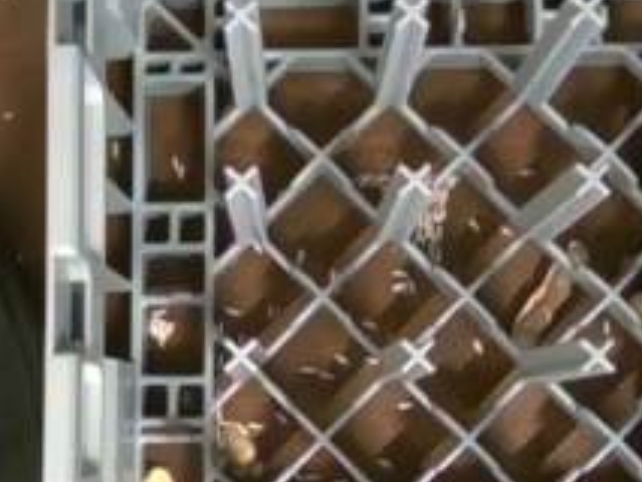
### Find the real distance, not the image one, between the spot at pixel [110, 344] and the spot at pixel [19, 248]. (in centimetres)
Approx. 5.9 centimetres.

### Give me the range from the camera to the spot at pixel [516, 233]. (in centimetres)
Approx. 38.8 centimetres.

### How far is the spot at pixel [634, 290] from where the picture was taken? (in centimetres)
Approx. 38.7 centimetres.

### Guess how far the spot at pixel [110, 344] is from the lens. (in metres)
Approx. 0.371 metres.

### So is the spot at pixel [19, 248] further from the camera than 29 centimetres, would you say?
Yes.

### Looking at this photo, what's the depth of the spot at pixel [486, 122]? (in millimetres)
Approx. 399 millimetres.

